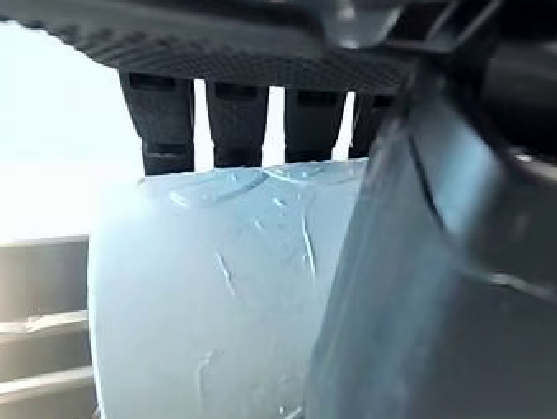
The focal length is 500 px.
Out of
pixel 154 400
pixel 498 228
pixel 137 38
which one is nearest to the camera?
pixel 498 228

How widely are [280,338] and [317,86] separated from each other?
0.160 ft

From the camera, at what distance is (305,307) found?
9.9 centimetres

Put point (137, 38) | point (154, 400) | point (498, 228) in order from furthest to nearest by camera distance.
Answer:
point (154, 400) → point (137, 38) → point (498, 228)

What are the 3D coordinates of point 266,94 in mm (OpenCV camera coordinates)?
(-3, -26, 116)

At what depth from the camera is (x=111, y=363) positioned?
3.75 inches

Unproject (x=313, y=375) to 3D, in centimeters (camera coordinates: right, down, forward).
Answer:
(0.5, 2.4, 7.2)

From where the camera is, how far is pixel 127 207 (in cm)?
10.2

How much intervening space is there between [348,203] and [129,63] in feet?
0.16

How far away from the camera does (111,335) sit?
0.10 metres

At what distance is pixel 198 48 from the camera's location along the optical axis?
0.07 metres

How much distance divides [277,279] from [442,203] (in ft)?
0.18

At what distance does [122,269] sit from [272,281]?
2.8cm

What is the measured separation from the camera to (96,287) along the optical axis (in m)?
0.10

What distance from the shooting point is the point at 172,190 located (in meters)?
0.10

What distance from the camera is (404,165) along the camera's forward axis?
0.180ft

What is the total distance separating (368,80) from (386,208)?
2.6cm

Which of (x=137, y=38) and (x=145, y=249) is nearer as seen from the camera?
(x=137, y=38)

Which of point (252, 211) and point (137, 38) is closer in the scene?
point (137, 38)

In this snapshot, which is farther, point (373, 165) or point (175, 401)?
point (175, 401)

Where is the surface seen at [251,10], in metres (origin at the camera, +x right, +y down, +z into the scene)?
(-0.003, -0.022, 0.055)

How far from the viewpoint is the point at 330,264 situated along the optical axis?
10.1cm
